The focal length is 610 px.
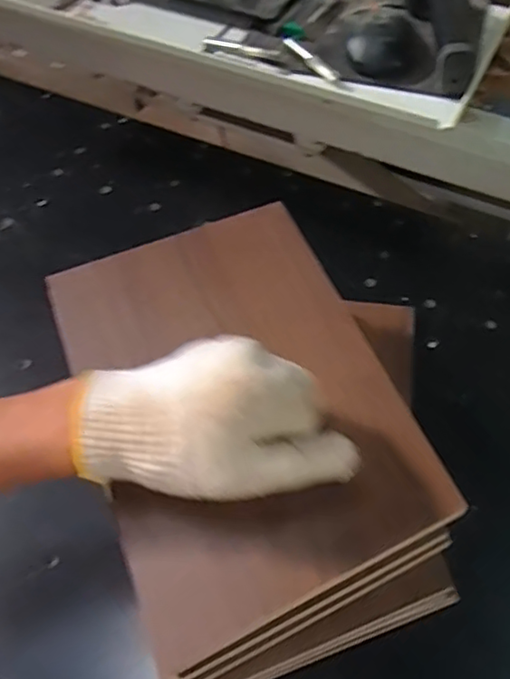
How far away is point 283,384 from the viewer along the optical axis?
1.139 ft

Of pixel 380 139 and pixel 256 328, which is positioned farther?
pixel 380 139

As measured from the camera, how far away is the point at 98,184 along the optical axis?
0.81 metres

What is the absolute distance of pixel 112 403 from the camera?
35.9 cm

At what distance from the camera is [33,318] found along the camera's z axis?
2.319 feet

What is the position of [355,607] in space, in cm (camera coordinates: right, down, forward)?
(7.2, 18.3, 43.1)

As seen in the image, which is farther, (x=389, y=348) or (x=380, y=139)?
(x=380, y=139)

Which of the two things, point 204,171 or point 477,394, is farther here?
point 204,171

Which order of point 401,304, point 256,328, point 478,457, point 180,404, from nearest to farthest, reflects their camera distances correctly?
1. point 180,404
2. point 256,328
3. point 478,457
4. point 401,304

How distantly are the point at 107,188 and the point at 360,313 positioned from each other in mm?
376

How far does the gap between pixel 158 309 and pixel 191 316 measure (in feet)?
0.09

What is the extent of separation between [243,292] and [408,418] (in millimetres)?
169

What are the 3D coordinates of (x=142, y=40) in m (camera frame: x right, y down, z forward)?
(-0.106, -0.292, 0.599)

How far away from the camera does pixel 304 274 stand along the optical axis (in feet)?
1.64

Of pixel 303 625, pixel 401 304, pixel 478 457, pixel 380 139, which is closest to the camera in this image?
pixel 303 625

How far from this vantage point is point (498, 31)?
0.55 meters

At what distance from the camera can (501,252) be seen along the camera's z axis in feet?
2.30

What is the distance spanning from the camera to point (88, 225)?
0.78m

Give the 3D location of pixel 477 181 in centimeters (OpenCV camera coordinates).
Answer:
(43.2, -30.7, 111.4)

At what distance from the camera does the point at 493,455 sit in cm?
57.2

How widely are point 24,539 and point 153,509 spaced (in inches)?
9.14

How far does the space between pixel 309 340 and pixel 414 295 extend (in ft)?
0.80

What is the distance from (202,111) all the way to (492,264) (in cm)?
76.4
